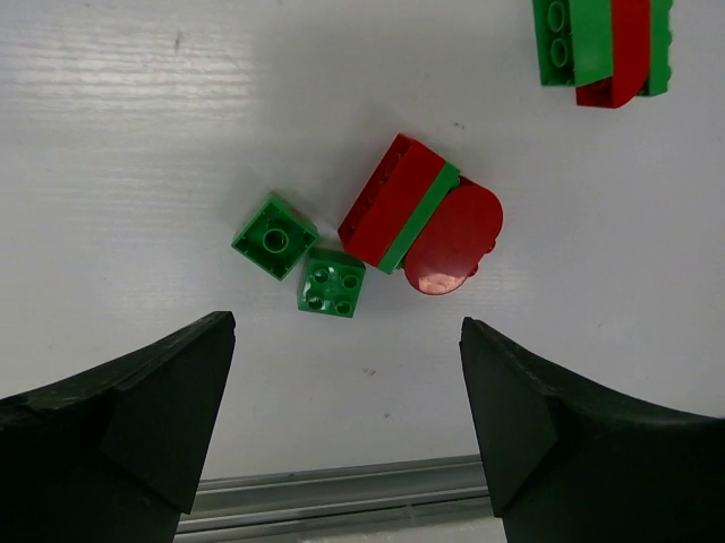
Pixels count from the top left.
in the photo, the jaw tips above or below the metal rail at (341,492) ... Above
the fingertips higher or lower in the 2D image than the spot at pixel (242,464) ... Higher
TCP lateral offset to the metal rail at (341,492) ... Left: 1.0 centimeters
